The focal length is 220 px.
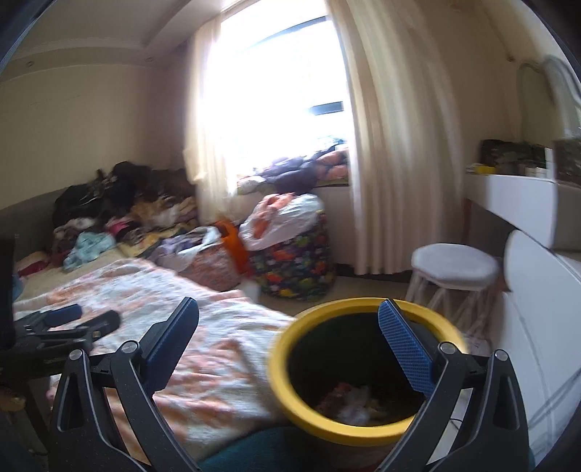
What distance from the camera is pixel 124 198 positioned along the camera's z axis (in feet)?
4.614

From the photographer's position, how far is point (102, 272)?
0.681 meters

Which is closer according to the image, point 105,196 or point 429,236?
point 429,236

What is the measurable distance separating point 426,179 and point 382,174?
24.2cm

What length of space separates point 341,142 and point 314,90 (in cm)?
59.6

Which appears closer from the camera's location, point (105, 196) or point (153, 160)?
point (105, 196)

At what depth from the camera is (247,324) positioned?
362mm

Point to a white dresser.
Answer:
(537, 276)

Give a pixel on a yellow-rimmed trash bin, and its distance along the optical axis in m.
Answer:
(287, 392), 0.163 m

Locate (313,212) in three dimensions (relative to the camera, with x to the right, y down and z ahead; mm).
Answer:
(130, -146, 1151)

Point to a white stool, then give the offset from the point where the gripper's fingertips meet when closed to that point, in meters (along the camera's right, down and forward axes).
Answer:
(454, 269), offset (0.469, 0.045, 0.368)

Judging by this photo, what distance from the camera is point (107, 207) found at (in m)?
1.318

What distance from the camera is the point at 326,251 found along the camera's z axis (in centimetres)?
124.4

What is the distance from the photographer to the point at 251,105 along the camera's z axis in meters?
1.687

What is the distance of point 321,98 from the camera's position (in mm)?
1502

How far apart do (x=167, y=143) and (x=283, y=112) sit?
1508 millimetres

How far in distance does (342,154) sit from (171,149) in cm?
198.8

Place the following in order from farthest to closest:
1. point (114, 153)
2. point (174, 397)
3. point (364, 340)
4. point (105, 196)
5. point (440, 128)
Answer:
point (114, 153), point (105, 196), point (440, 128), point (364, 340), point (174, 397)

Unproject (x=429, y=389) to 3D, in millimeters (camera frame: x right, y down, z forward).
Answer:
(52, 55, 55)

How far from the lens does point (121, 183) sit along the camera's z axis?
139.7 cm
